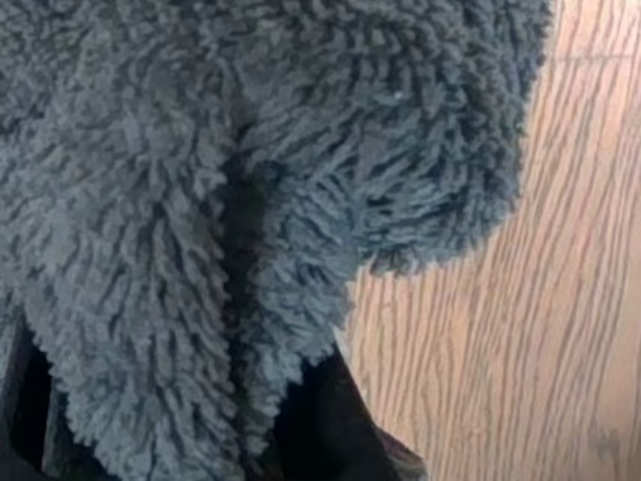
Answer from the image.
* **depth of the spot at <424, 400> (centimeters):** 59
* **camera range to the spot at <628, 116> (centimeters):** 54
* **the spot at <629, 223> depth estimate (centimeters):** 57
